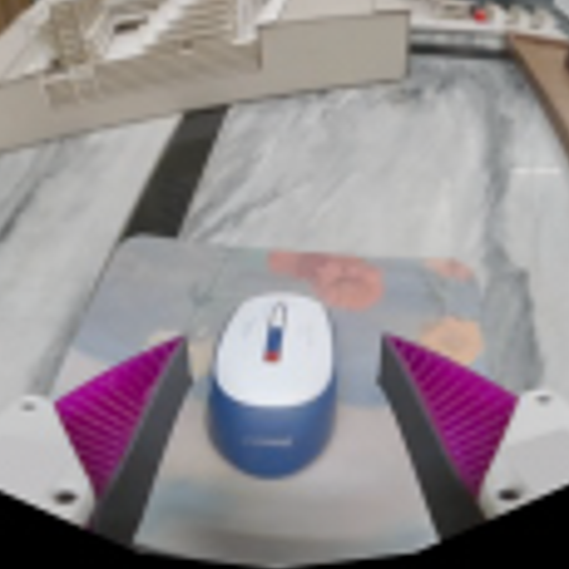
What depth would a depth sensor at the camera report for pixel (299, 230)?
A: 19.3 inches
B: 30.0 inches
C: 46.6 inches
D: 12.4 inches
D: 12.4 inches
Checking: how far is pixel (131, 368) from my camera right now?
A: 11.7 inches
B: 5.5 inches
C: 25.0 inches
B: 5.5 inches
Say the depth of pixel (353, 81).
A: 70.5 inches
B: 34.5 inches
C: 16.9 inches
C: 16.9 inches
Which is the more distant of pixel (220, 180) and pixel (333, 502)?
A: pixel (220, 180)
B: pixel (333, 502)
A: pixel (220, 180)
What's the depth to pixel (319, 91)?
A: 3.7 inches
B: 17.2 inches
C: 7.9 inches
B: 17.2 inches
Estimate depth: pixel (96, 482).
A: 2.0 inches
B: 3.4 inches
C: 1.2 inches
B: 3.4 inches
